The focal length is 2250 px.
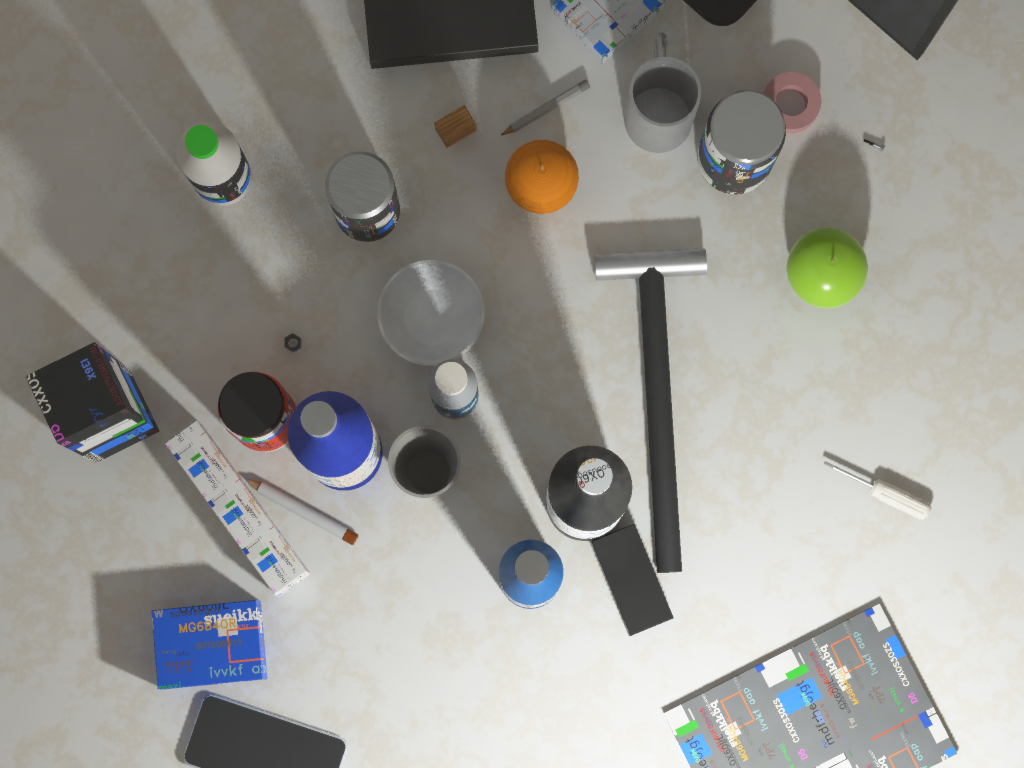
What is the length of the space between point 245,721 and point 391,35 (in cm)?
69.5

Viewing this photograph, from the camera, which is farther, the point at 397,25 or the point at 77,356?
the point at 397,25

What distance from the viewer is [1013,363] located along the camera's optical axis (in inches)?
88.44

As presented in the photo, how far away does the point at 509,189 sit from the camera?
7.300 ft

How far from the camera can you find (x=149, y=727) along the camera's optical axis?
220.2 centimetres

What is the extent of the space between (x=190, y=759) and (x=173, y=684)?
82mm

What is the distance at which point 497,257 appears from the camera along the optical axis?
7.418ft

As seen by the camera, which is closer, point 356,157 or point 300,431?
point 300,431

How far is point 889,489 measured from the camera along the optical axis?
87.08 inches

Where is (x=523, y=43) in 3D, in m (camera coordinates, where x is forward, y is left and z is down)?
(2.261, -0.012, -0.341)

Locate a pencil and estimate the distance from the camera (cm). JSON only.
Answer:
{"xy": [547, 107], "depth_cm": 227.1}

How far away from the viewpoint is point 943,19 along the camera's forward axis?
2.047 m

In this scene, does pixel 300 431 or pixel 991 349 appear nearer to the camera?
pixel 300 431

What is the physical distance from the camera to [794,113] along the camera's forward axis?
7.478 feet

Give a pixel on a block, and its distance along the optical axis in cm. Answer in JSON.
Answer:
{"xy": [455, 126], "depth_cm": 224.5}

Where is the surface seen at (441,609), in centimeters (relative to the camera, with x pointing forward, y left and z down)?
(221.6, 6.9, 22.2)

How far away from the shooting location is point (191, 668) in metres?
2.165

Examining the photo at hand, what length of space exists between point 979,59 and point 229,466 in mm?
858

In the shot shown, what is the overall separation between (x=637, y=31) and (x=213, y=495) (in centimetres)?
63.3
